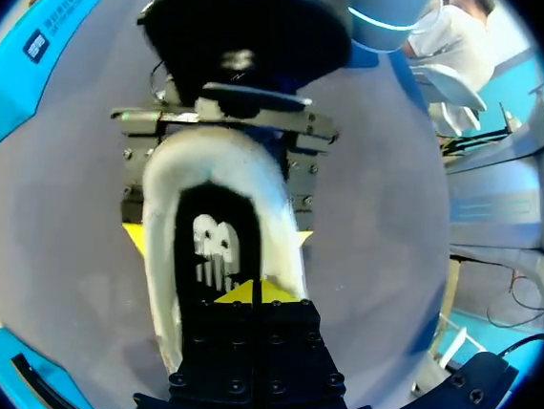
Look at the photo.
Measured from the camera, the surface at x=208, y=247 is 125 mm away.
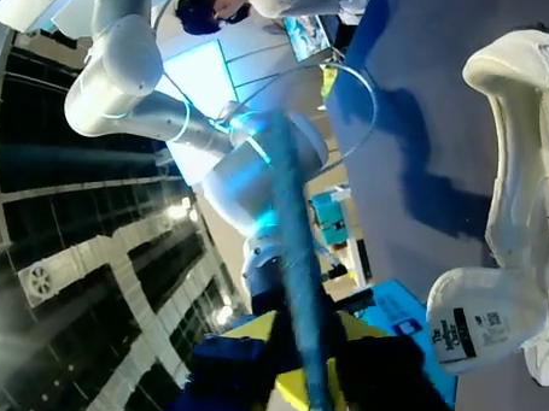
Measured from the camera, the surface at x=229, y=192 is 320 mm away.
